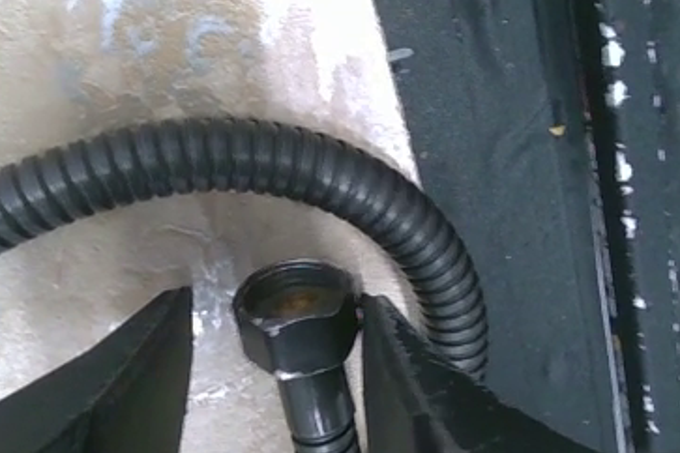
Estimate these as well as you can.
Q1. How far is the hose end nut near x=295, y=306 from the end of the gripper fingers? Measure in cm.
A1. 1.0

